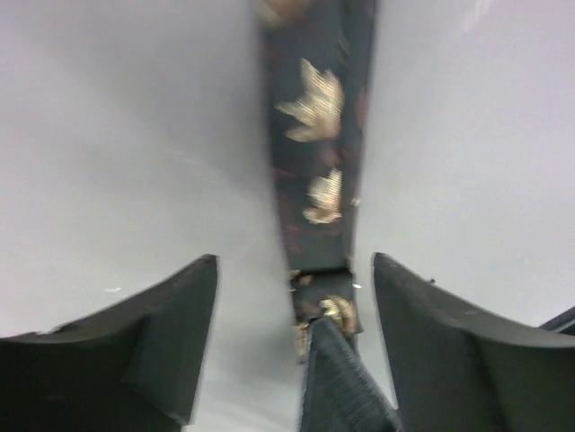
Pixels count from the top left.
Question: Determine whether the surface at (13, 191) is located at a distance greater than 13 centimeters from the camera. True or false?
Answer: True

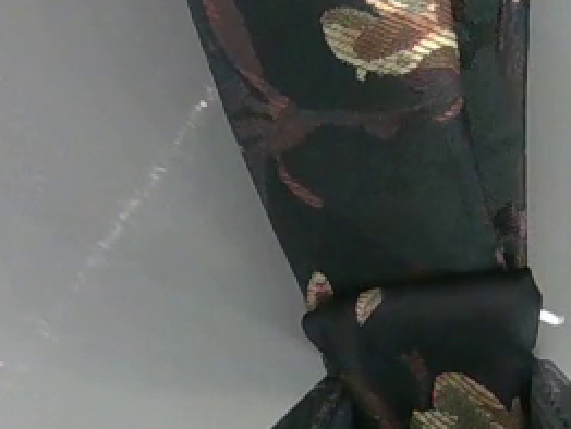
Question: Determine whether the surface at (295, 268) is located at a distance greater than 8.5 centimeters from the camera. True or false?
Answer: True

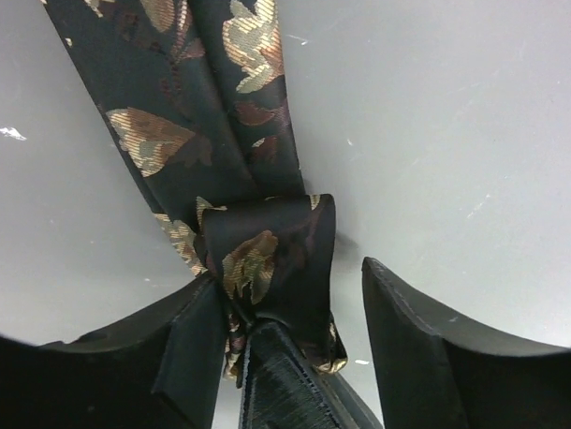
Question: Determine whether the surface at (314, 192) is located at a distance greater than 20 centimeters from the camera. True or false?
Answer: False

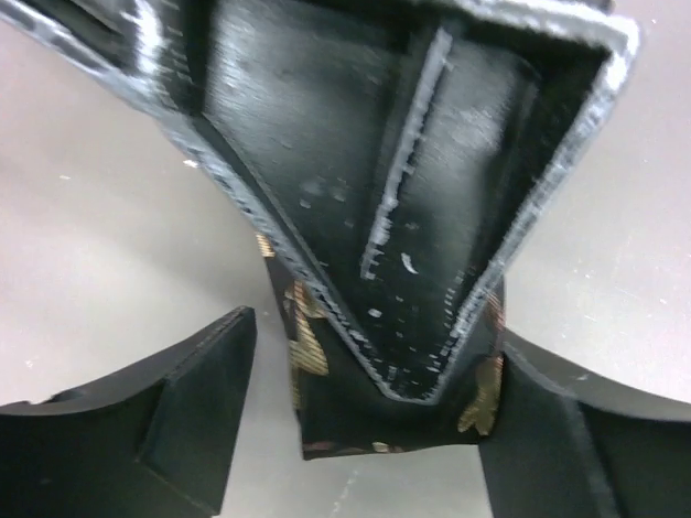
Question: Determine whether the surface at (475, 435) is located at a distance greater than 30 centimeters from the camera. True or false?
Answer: False

